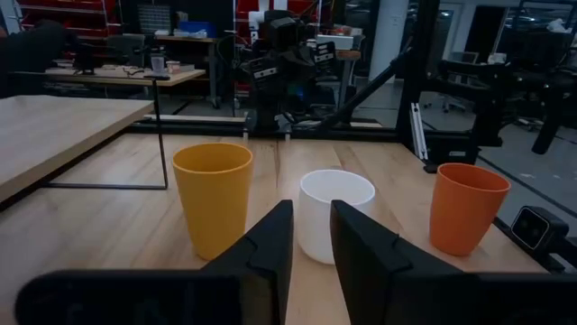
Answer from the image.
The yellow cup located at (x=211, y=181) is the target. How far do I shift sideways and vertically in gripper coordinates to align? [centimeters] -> 8.9 to the left and 5.8 down
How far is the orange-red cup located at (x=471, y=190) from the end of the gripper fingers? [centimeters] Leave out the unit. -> 28.9
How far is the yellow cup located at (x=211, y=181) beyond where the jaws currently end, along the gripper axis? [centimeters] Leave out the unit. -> 16.7
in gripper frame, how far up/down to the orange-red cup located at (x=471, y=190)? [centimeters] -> 8.2 down
